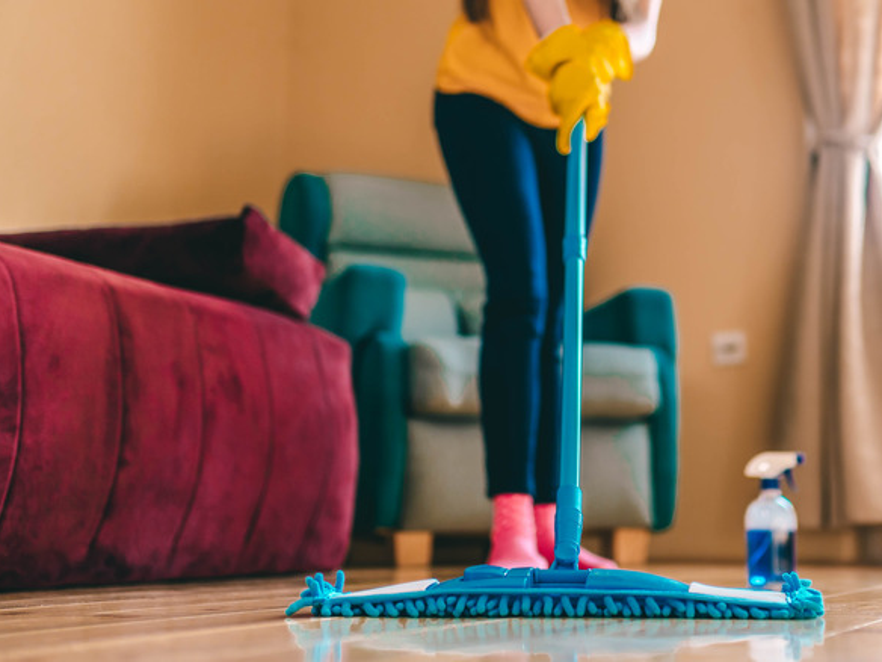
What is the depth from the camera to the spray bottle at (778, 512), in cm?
159.9
